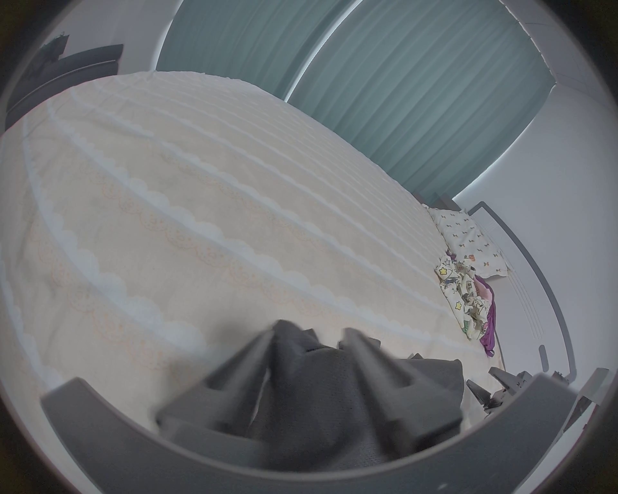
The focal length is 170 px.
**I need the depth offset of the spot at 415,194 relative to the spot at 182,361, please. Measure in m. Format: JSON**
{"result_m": 1.381}

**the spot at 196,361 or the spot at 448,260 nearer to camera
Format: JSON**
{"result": "spot at 196,361"}

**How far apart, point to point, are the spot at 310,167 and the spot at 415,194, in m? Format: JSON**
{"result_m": 1.599}

